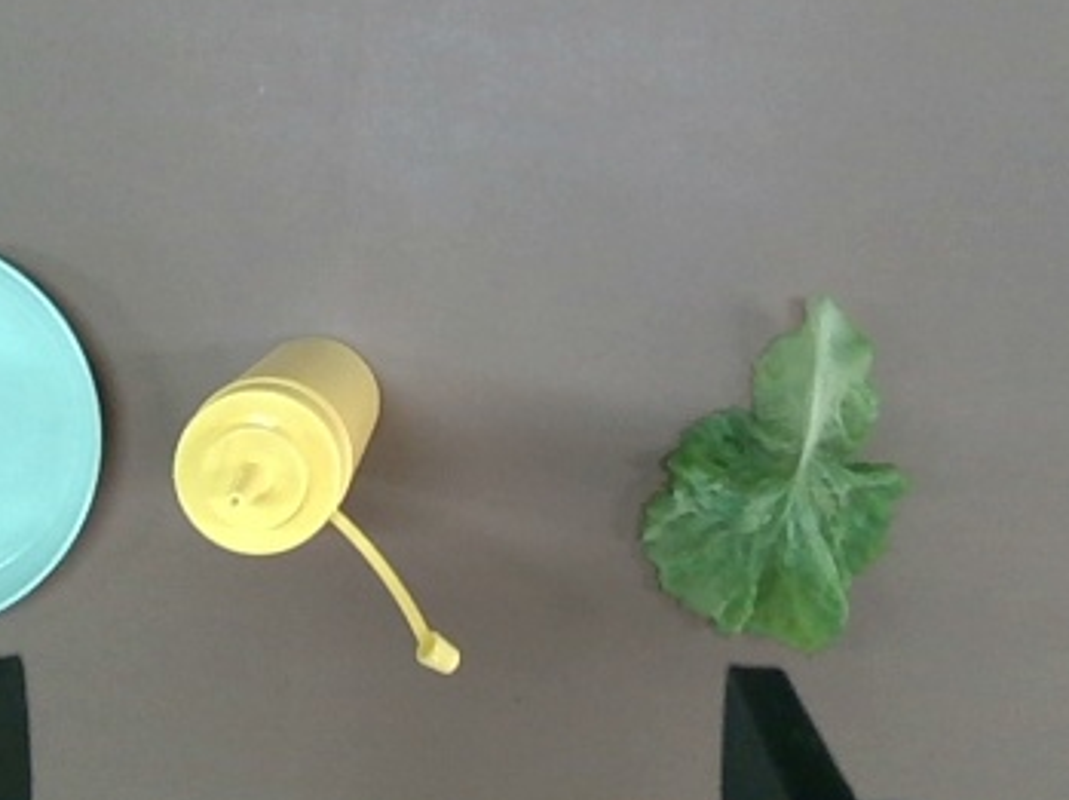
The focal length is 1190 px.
Question: Measuring how far the yellow bottle at pixel (264, 458) is from the lettuce, with the tape's end hooked on the lettuce, which way does the tape run across the photo: left or right?
Answer: left

Question: Of the two sideways gaps around the lettuce, is the gap to the left border the larger one?
Answer: yes

Question: Suppose the photo fades out column by column, beginning on the right. Is the yellow bottle at pixel (264, 458) gone before the middle of the picture?
Answer: no

